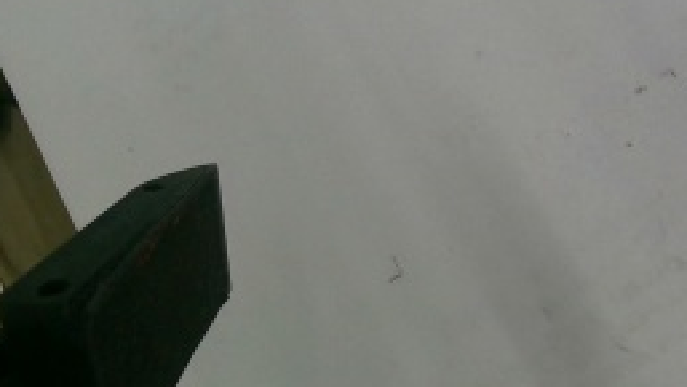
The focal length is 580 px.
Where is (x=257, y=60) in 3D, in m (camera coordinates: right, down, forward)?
(-0.031, -0.051, 0.223)

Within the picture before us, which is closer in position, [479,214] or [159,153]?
[479,214]

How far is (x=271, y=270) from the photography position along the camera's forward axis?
0.22m

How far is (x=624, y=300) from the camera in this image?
18.7 centimetres

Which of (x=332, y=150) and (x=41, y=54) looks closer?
(x=332, y=150)

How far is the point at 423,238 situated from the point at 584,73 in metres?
0.08

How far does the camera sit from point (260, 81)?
0.731 feet

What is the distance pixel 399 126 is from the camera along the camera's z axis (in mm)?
208

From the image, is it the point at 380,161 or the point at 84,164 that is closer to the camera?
the point at 380,161

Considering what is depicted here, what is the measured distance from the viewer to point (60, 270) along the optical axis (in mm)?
70

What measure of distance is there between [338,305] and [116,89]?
12.1 centimetres

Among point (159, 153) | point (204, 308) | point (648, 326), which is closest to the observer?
point (204, 308)

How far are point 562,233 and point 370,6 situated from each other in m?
0.11

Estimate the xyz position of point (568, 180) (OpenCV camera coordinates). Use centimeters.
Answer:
(7.8, -0.4, 19.3)

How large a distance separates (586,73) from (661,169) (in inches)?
1.64

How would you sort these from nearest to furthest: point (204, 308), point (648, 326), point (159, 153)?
1. point (204, 308)
2. point (648, 326)
3. point (159, 153)

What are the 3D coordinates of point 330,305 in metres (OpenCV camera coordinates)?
(-0.004, 0.040, 0.214)

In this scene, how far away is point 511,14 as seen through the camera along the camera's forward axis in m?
0.20

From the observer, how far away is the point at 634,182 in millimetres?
187

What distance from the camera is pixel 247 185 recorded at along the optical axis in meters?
0.22

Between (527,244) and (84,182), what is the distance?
170mm

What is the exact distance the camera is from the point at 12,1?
25.1cm

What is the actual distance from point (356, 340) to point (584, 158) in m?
0.10
